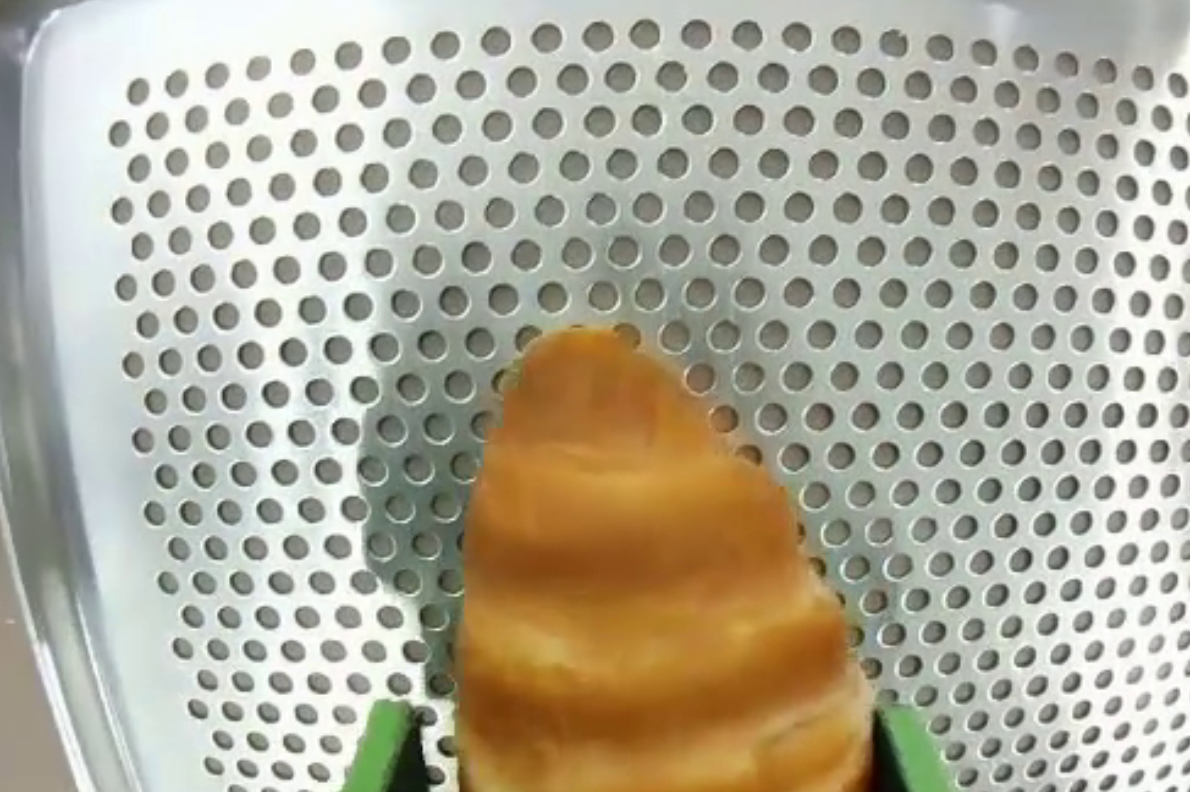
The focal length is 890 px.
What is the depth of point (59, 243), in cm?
13.2
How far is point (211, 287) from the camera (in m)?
0.137
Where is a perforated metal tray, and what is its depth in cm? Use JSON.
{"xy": [1012, 204], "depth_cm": 13.6}
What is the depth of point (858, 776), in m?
0.124
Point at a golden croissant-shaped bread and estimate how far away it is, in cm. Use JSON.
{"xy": [665, 712], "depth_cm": 11.5}
